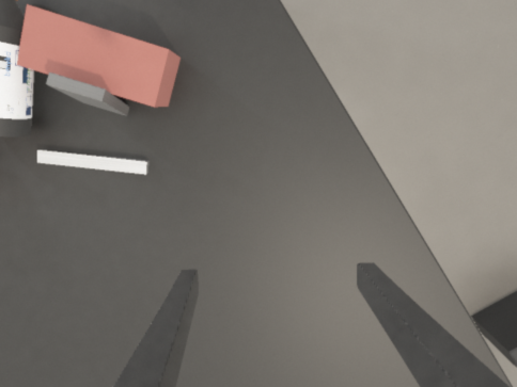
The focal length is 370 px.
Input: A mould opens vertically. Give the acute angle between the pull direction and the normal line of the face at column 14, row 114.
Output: 64 deg
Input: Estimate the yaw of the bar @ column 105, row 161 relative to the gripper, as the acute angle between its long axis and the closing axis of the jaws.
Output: 9 deg
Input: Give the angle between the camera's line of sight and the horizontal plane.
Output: 76 deg
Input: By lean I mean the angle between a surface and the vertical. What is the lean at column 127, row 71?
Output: 90 deg
